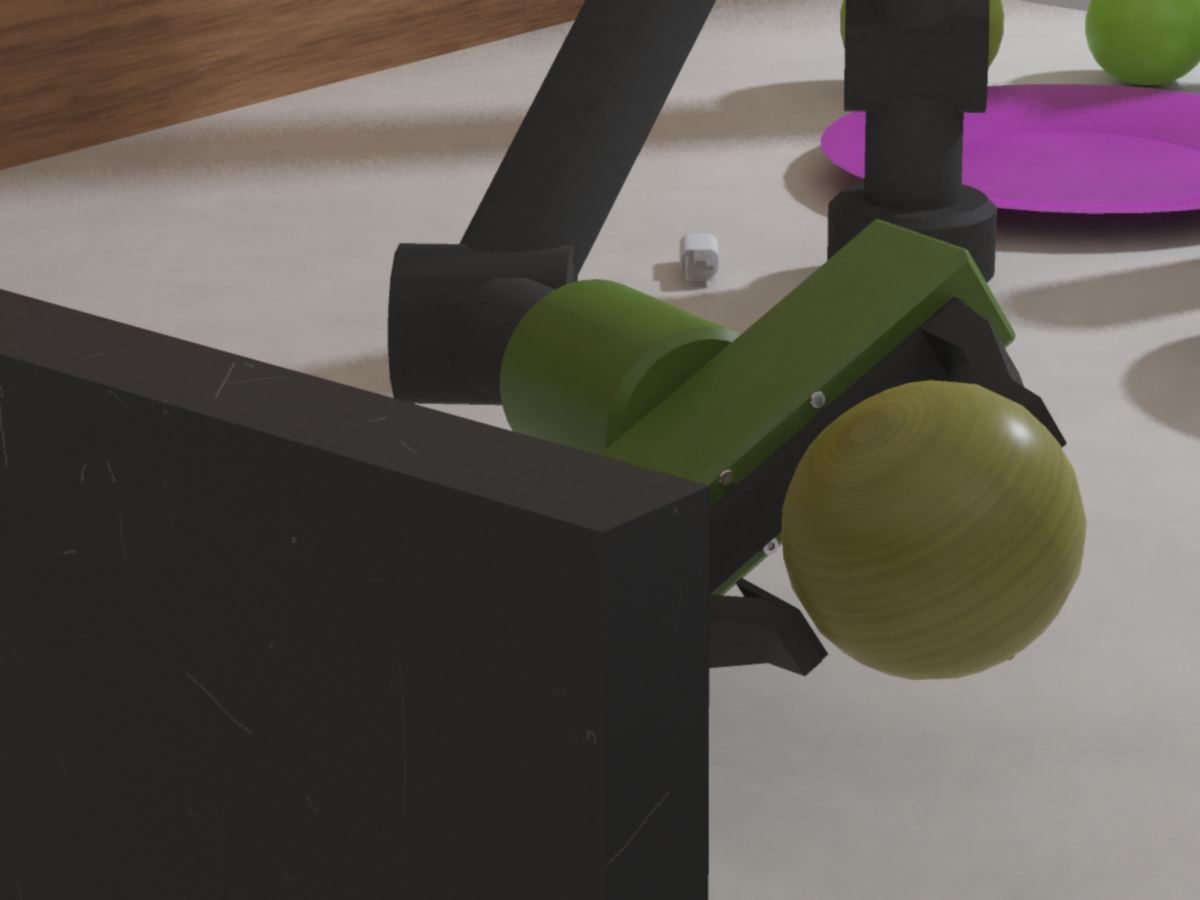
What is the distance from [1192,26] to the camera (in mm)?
1669

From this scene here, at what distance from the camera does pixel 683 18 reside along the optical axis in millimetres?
1124

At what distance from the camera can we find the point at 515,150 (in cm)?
110.6

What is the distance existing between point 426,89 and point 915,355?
808 millimetres

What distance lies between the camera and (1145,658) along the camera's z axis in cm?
101.0

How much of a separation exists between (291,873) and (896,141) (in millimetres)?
932

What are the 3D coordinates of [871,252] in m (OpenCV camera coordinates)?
(0.078, -0.057, 0.966)

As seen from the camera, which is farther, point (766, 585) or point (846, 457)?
point (766, 585)

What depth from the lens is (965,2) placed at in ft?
4.354

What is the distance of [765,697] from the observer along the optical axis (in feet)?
3.233

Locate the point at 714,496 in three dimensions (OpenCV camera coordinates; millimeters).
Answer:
(31, 13, 919)

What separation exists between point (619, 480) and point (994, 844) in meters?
0.508

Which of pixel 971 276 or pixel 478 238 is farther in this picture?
pixel 478 238

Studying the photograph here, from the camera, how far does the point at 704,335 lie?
0.966 meters

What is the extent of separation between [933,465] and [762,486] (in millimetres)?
98

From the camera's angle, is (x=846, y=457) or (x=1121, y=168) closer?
(x=846, y=457)

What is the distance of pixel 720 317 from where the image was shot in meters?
1.336
